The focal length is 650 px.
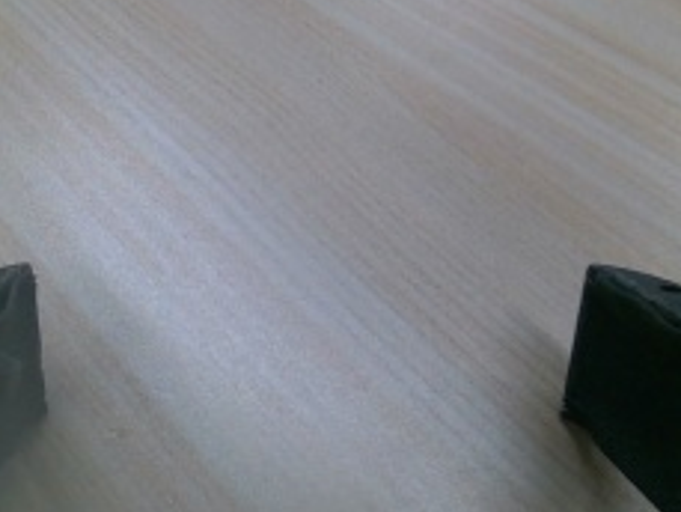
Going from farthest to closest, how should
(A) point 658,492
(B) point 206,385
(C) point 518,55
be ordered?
(C) point 518,55
(B) point 206,385
(A) point 658,492

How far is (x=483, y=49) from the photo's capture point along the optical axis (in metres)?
0.14

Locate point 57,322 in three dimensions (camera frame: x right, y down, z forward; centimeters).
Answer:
(-4.8, 1.1, 10.3)

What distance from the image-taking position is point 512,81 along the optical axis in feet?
0.46

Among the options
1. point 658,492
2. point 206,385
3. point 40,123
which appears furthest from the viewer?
point 40,123

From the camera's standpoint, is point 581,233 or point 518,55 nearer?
point 581,233

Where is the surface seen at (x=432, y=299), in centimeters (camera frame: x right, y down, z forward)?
(1.5, 0.7, 11.5)

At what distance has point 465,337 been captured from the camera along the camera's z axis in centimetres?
11.2

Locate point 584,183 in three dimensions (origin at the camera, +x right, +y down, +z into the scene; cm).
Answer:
(4.5, -1.4, 13.0)

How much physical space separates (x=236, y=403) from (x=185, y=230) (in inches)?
1.31

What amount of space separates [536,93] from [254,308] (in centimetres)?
7.6

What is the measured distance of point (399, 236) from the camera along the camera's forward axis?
0.393 ft

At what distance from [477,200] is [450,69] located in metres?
0.03

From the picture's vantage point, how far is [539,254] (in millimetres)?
121

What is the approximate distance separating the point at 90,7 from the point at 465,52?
0.08 m

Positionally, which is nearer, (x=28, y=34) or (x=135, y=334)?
(x=135, y=334)

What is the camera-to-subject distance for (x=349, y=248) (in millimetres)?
117

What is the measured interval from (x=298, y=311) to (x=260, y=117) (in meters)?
0.04

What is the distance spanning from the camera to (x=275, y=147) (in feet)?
0.41

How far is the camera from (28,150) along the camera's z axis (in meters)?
0.12

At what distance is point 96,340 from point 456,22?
103 millimetres

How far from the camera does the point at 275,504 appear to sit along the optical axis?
0.10 metres

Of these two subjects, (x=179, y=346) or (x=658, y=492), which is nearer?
(x=658, y=492)
